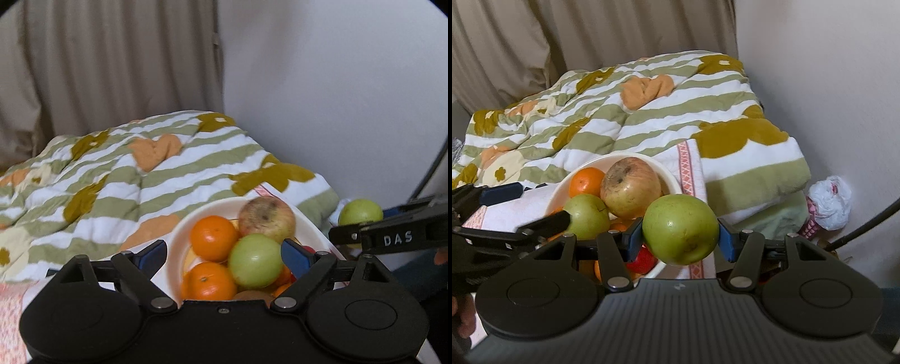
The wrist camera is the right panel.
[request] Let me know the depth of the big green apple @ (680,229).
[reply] It's roughly 10.8 cm from the lens.
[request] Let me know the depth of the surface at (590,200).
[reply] It's roughly 19.8 cm from the lens.
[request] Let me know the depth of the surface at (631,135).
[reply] It's roughly 66.6 cm from the lens.
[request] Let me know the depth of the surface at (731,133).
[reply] It's roughly 43.9 cm from the lens.
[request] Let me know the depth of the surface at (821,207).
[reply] It's roughly 48.0 cm from the lens.
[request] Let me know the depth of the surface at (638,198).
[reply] It's roughly 21.2 cm from the lens.
